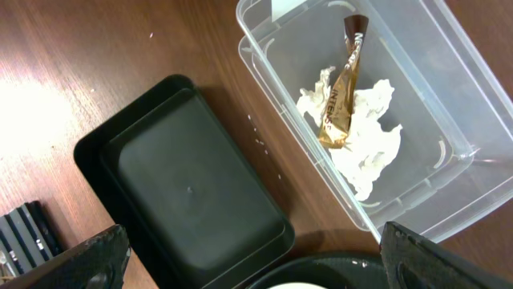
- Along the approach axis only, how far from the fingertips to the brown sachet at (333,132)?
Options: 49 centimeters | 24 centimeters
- 24 centimeters
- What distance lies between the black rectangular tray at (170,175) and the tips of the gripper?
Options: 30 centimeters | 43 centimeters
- 30 centimeters
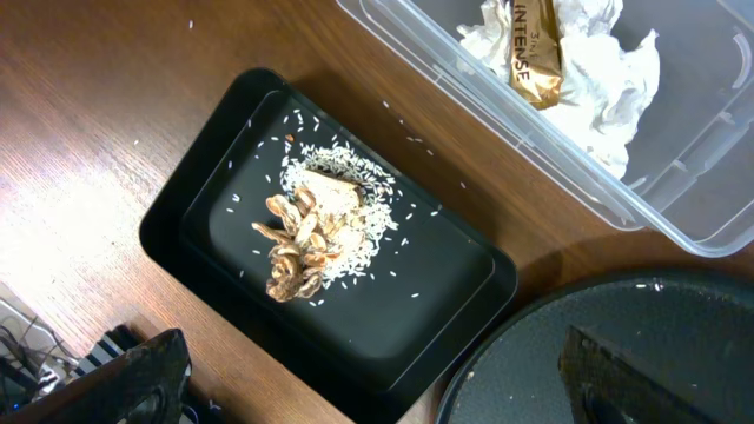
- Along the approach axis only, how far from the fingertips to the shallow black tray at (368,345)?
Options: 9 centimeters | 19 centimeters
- 19 centimeters
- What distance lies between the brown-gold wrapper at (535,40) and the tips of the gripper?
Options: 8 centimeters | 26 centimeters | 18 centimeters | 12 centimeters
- 26 centimeters
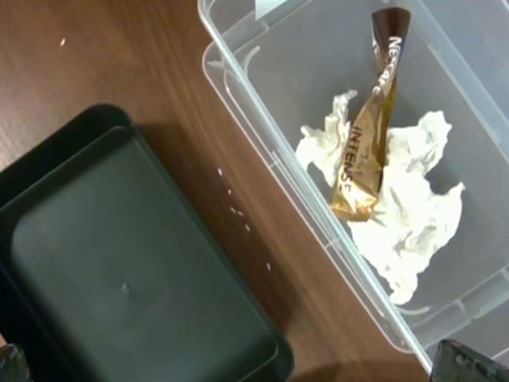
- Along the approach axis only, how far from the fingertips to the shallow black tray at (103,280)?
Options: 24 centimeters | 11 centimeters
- 24 centimeters
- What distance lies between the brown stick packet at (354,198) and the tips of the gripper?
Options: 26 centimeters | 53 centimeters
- 26 centimeters
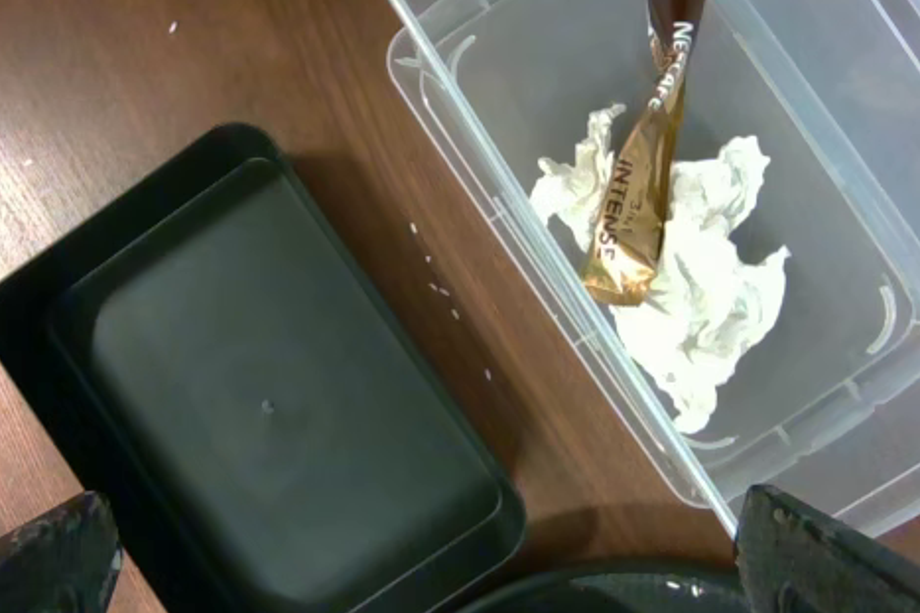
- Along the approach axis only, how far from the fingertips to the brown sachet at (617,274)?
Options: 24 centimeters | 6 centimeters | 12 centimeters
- 24 centimeters
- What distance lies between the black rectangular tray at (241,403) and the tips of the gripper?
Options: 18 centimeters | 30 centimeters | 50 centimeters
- 30 centimeters
